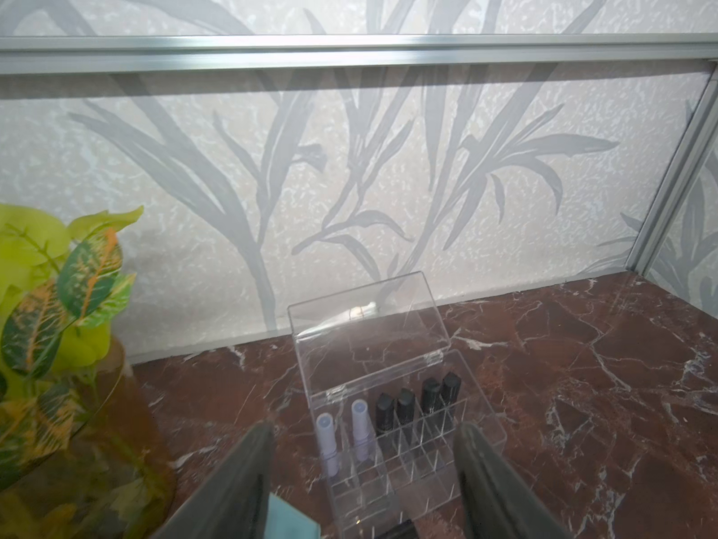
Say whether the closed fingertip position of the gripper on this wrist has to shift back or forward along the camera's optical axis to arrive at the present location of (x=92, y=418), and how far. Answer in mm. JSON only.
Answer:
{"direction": "forward", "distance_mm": 132}

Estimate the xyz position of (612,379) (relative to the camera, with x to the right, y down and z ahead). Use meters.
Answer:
(0.364, 0.148, 0.429)

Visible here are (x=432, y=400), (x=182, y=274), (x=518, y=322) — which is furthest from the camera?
(x=518, y=322)

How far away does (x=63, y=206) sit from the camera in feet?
1.307

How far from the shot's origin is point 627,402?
0.400m

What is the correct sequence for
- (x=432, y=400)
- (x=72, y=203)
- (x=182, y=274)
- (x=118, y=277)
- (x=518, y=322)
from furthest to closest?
(x=518, y=322) → (x=182, y=274) → (x=72, y=203) → (x=432, y=400) → (x=118, y=277)

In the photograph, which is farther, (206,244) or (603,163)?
(603,163)

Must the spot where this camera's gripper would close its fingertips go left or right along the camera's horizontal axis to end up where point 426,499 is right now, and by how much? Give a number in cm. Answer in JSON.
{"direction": "right", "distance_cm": 7.0}

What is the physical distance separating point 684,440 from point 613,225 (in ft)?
1.416

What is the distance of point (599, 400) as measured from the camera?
1.323 feet

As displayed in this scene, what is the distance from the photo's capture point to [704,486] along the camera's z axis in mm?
317

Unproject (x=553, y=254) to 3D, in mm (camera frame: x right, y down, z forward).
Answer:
(417, -30, 644)

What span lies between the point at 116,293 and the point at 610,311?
71.7 centimetres

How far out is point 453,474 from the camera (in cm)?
33.4

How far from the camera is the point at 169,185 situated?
1.369 feet

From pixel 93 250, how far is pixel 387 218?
0.389 m

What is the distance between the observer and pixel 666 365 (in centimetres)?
44.5

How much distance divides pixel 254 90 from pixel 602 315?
66.1 cm

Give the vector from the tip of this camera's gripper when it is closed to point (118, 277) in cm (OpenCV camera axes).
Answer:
(-17.6, -4.5, 12.6)

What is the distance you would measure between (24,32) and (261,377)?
455 millimetres

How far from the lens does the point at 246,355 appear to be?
491mm

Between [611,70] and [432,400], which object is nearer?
[432,400]

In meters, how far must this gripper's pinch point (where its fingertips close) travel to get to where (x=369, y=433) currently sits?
0.255

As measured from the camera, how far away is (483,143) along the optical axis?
495mm

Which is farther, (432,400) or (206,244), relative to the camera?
(206,244)

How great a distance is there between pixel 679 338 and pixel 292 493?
62.8 centimetres

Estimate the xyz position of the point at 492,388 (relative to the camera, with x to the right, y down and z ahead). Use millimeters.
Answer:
(189, 157, 425)
